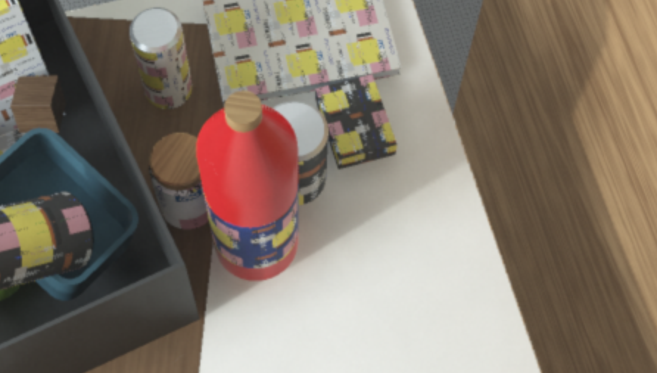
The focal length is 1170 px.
Prompt: What depth would a depth sensor at the camera report for the can at pixel (22, 242)?
Response: 103 cm

Prompt: does the point at (451, 11) sit closer to the lens than the block at pixel (39, 103) does
Response: No

Prompt: How far back from the lens is the box at pixel (355, 121)?
Response: 125 cm

Prompt: Which would the camera see as farther away: the point at (329, 65) or the point at (156, 297)?
Response: The point at (329, 65)

